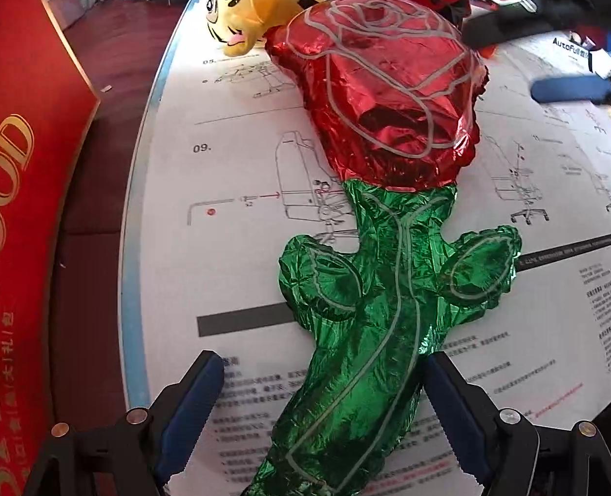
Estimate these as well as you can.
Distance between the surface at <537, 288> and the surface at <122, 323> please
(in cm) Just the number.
22.0
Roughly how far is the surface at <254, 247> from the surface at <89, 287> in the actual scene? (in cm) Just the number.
10.7
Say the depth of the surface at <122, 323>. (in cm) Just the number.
12.0
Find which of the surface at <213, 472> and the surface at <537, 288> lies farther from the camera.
surface at <537, 288>
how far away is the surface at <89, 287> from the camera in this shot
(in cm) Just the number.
14.3
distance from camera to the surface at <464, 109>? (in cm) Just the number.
12.6
